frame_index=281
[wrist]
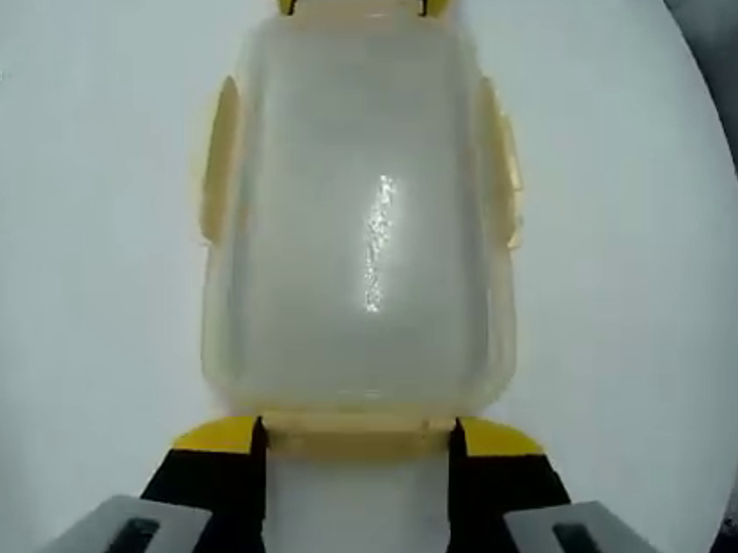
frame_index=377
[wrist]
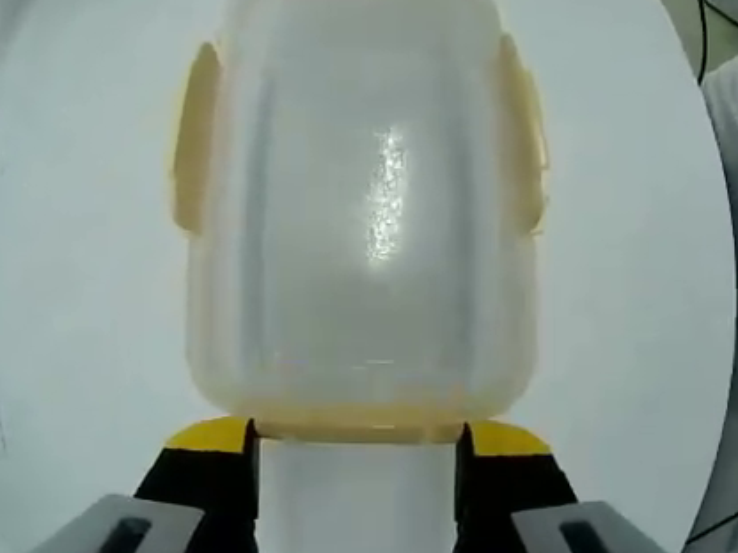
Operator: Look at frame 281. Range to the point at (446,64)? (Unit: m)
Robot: About 0.162 m.
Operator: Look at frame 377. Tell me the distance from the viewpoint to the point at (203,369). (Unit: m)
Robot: 0.172 m, roughly.
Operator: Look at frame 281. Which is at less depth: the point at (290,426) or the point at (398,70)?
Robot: The point at (290,426) is in front.
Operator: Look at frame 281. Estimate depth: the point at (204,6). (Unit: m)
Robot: Roughly 0.167 m.
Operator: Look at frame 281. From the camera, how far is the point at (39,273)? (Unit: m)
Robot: About 0.144 m from the camera.
